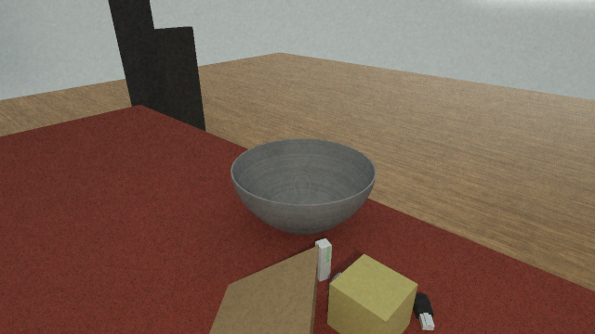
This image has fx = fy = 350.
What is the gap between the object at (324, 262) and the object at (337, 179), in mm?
28

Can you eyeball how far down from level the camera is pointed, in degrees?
27

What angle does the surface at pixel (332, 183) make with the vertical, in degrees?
41

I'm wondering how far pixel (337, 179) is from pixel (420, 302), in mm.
251

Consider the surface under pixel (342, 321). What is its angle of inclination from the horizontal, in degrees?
90

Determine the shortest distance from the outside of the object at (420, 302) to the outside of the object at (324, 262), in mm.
97

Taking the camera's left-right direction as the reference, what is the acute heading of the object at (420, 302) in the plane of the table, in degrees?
86

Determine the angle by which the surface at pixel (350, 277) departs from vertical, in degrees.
90

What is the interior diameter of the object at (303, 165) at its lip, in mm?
206

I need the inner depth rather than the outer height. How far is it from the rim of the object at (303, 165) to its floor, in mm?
81

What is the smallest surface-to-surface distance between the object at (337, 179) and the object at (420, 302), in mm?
121

